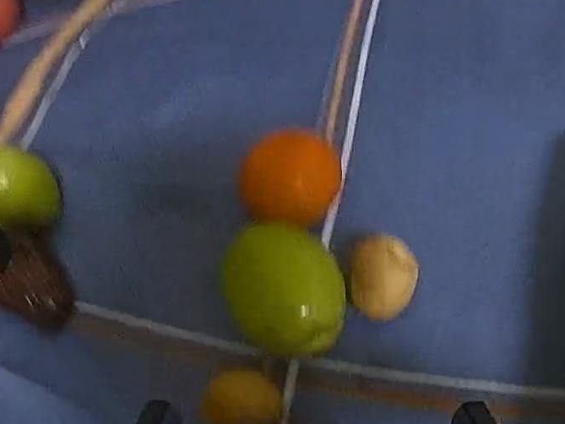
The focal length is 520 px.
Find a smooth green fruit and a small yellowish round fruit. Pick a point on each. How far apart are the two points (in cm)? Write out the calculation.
Smooth green fruit: at (283, 285), depth ~ 15.3 cm
Small yellowish round fruit: at (382, 274), depth ~ 16.2 cm
Difference across the image ~ 3.1 cm
Depth difference = 16.2 - 15.3 = 0.9 cm
Total distance = sqrt(difference across the image**2 + depth difference**2) = sqrt(3.1**2 + 0.9**2) = 3.2 cm
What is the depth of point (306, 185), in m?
0.178
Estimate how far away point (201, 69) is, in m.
0.256
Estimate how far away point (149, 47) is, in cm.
28.2
